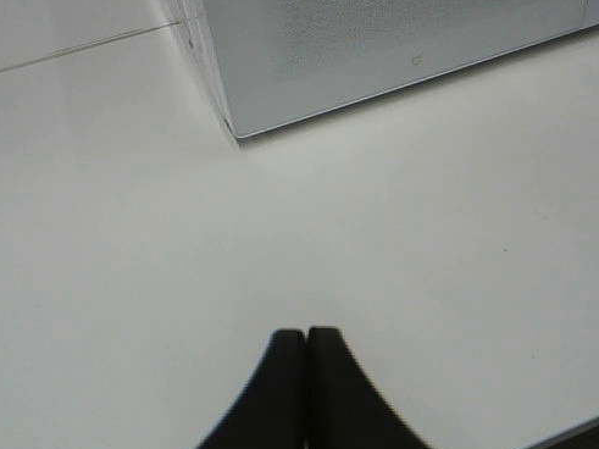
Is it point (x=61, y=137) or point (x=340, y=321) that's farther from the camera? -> point (x=61, y=137)
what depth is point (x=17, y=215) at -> 51.8 cm
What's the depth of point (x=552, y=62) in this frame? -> 58.1 cm
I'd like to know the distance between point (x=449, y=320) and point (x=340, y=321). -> 7.3 cm
